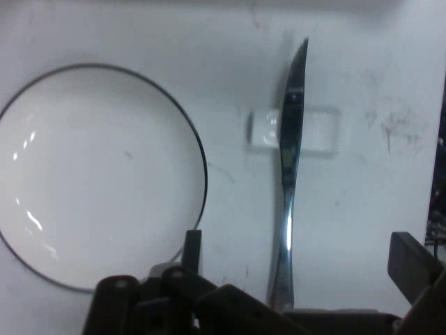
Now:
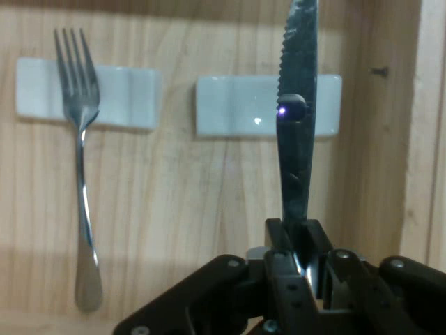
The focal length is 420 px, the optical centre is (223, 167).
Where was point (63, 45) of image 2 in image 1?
out of view
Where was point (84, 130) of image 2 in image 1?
out of view
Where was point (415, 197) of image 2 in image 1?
out of view
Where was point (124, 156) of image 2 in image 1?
out of view
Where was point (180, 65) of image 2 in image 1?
out of view
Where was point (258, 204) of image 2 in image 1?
out of view
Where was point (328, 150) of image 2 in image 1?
out of view
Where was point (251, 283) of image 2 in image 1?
moved
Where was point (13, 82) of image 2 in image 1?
out of view
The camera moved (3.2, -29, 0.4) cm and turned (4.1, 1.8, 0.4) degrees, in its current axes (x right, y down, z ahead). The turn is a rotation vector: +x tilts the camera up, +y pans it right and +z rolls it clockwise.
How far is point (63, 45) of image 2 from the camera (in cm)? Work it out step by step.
In image 1: out of view, so can't triangulate
Depth by eye: about 33.5 cm
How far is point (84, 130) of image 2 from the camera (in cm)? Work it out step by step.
In image 1: out of view, so can't triangulate
Depth by eye: about 32.4 cm
